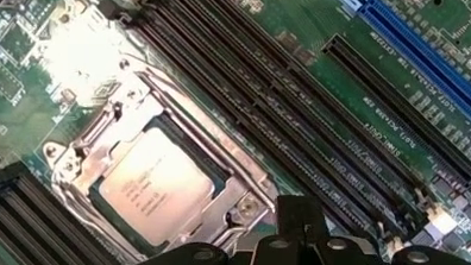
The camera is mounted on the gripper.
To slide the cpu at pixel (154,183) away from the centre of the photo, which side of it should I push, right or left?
right
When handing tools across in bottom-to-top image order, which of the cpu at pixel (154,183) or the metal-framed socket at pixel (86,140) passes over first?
the cpu
